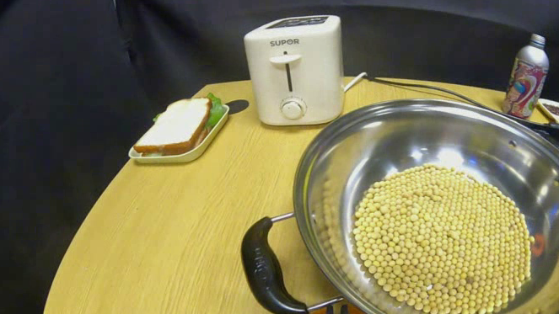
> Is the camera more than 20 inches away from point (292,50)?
No.
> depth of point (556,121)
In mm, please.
294 millimeters.
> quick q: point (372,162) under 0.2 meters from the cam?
No.
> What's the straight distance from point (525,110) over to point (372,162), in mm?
About 344 millimeters.
